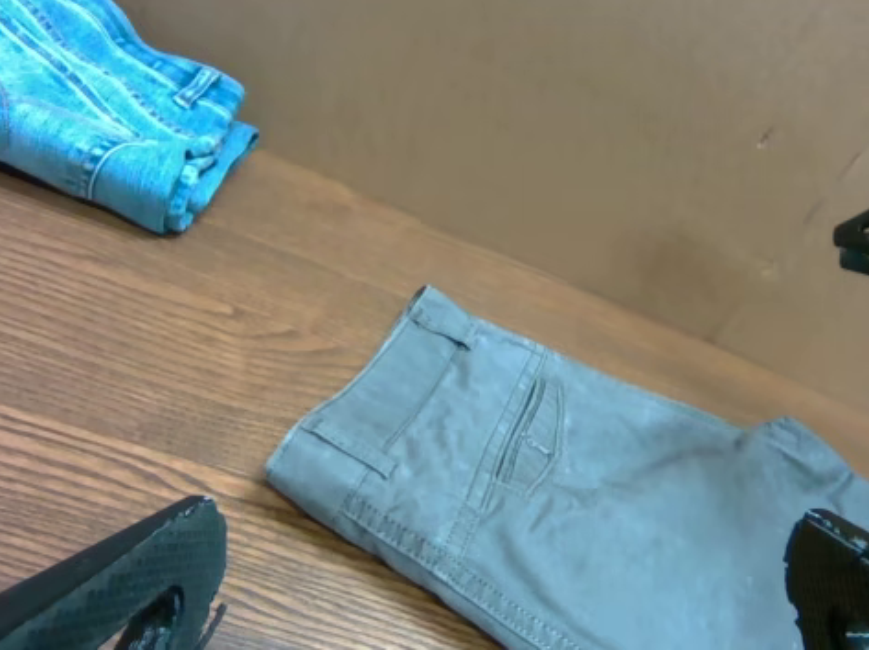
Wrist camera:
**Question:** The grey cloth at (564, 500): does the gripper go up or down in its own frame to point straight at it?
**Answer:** down

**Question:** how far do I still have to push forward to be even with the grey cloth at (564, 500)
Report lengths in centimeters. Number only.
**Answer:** 19.2

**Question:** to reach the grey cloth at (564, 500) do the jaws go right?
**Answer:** Yes

